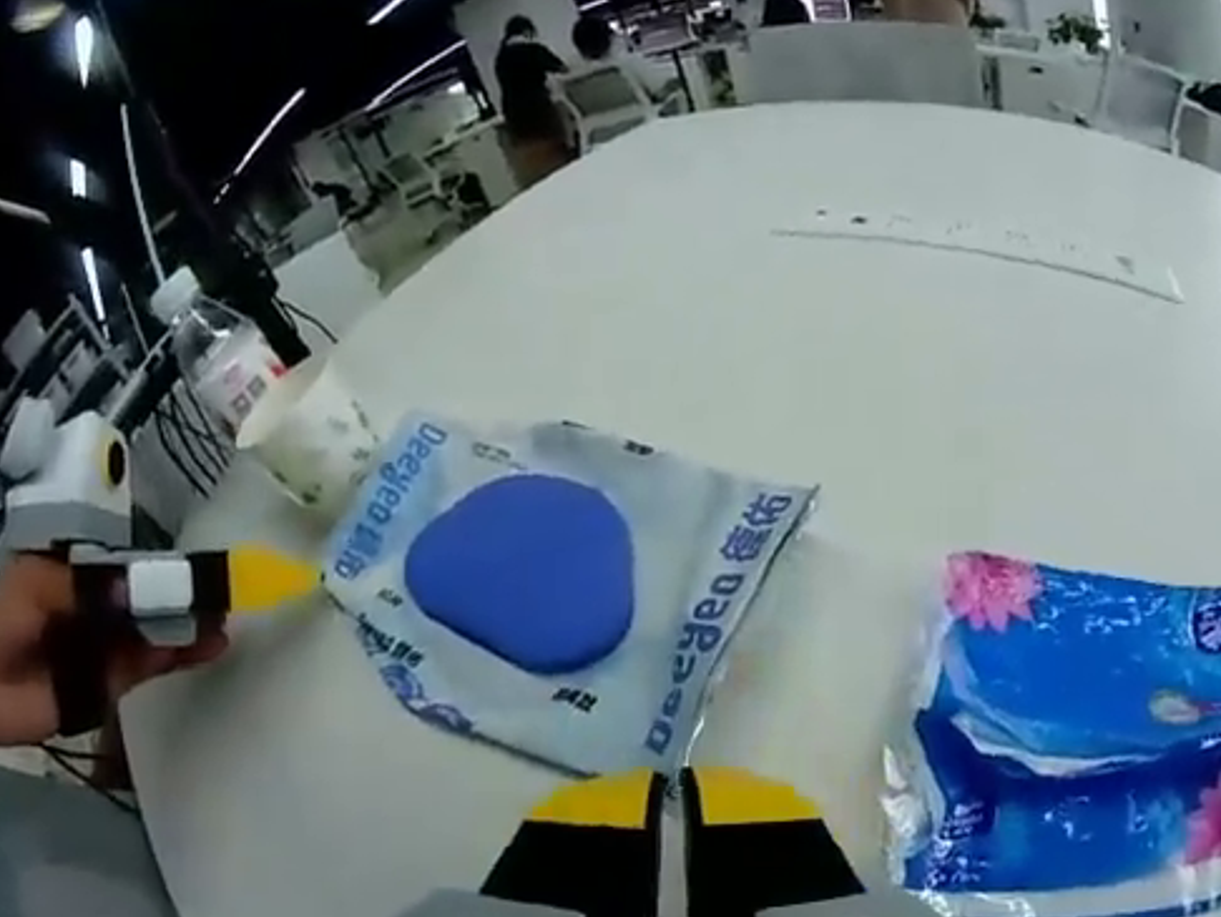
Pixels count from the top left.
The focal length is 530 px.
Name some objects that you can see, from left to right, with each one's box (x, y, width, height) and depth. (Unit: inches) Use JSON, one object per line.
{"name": "paper cup", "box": [236, 357, 141, 161], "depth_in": 8.0}
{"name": "office chair", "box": [382, 153, 60, 56], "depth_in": 135.1}
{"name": "office chair", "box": [555, 60, 101, 93], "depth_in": 81.6}
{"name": "white ruler", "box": [774, 209, 409, 95], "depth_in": 10.0}

